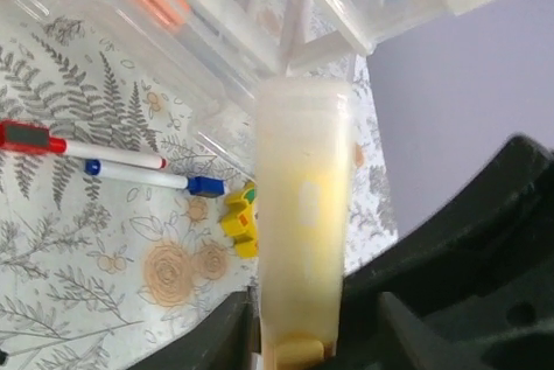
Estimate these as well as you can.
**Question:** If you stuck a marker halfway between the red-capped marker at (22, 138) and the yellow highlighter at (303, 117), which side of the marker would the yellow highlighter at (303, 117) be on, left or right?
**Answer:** Right.

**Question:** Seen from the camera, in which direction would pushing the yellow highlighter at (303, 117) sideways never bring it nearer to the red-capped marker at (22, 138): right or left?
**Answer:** Right.

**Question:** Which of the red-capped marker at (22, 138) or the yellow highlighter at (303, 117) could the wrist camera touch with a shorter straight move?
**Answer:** The yellow highlighter.

